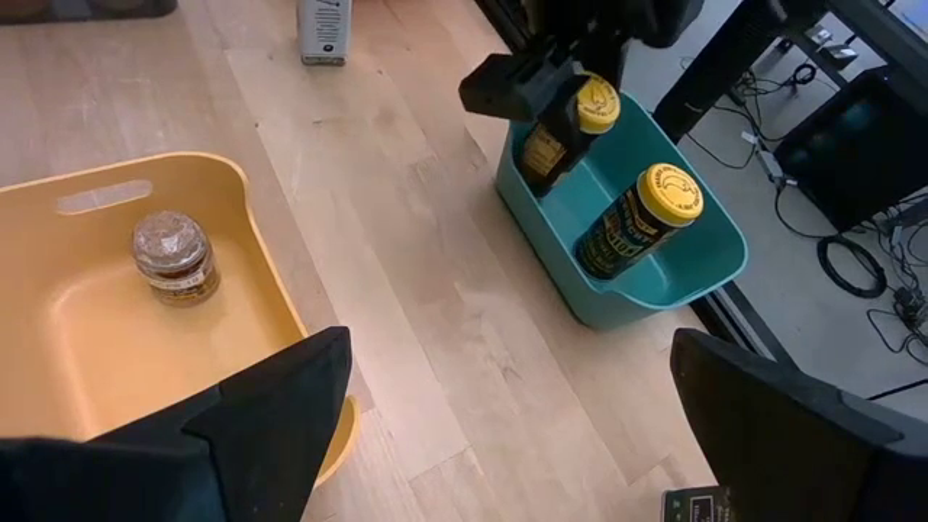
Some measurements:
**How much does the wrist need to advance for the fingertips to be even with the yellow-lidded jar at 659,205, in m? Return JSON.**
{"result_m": 0.228}

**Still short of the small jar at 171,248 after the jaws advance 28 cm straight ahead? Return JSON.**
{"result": false}

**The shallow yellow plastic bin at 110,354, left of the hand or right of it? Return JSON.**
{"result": "left"}

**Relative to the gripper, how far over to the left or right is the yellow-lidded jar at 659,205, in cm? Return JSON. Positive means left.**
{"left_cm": -12.4}

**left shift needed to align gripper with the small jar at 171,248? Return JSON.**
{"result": true}

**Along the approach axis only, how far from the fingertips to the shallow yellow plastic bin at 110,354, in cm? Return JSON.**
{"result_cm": 14.7}

